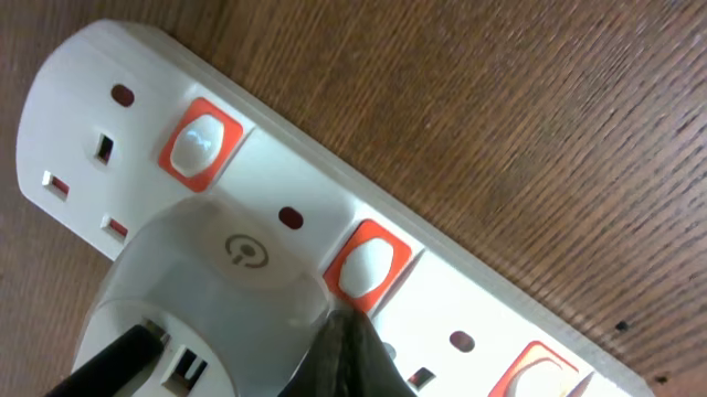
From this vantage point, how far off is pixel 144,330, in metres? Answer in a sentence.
Pixel 144,330 is at a depth of 0.07 metres.
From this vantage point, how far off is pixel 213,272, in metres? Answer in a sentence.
Pixel 213,272 is at a depth of 0.07 metres.
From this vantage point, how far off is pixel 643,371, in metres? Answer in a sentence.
Pixel 643,371 is at a depth of 0.11 metres.
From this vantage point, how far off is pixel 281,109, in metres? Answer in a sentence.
Pixel 281,109 is at a depth of 0.11 metres.
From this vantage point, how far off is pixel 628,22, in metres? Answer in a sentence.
Pixel 628,22 is at a depth of 0.08 metres.
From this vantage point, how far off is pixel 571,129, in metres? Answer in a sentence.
Pixel 571,129 is at a depth of 0.09 metres.
